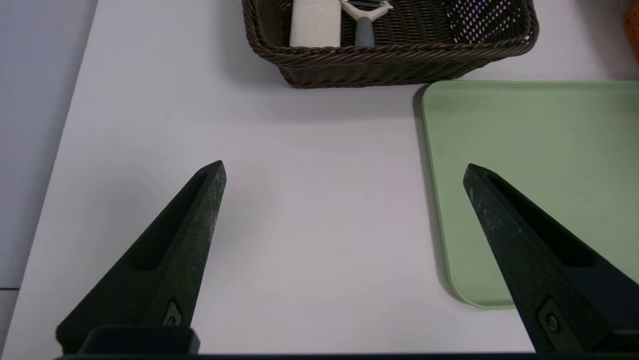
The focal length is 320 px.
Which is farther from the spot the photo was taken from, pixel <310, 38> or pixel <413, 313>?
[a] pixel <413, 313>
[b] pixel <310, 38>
[b] pixel <310, 38>
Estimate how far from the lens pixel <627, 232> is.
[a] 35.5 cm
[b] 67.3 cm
[a] 35.5 cm
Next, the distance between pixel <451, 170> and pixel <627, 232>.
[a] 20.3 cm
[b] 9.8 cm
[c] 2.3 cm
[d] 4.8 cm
[a] 20.3 cm
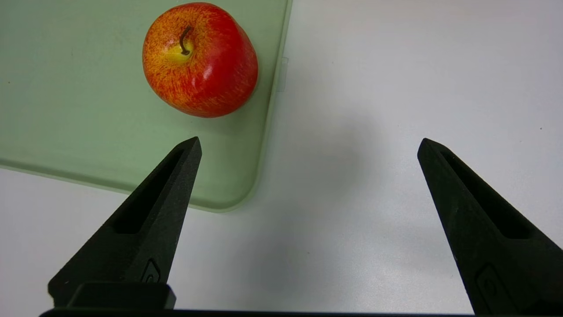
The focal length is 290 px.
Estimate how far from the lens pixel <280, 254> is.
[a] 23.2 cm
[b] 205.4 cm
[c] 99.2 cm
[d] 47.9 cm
[a] 23.2 cm
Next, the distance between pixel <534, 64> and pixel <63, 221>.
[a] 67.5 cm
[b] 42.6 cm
[b] 42.6 cm
